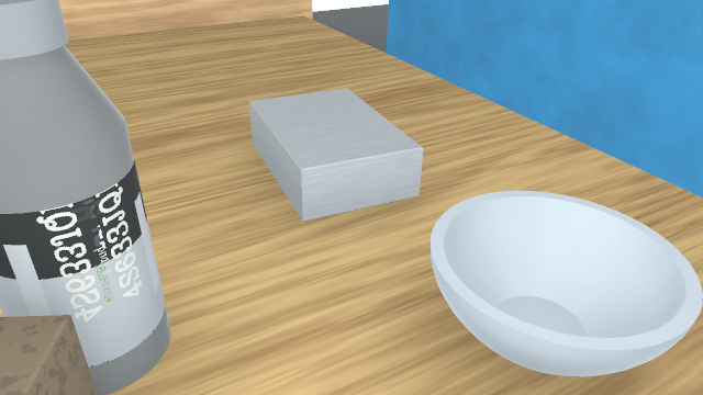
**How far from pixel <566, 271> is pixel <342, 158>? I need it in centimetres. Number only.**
12.1

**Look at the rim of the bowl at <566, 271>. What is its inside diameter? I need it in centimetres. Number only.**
8.3

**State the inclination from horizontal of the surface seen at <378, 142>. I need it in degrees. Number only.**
0

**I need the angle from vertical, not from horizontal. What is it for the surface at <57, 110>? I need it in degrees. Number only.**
26

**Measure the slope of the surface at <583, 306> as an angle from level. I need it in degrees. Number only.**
42

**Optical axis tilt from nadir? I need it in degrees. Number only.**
59

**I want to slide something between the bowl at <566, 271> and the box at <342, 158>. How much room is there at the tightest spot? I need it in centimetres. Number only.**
6.7

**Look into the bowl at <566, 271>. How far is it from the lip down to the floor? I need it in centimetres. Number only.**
3.6

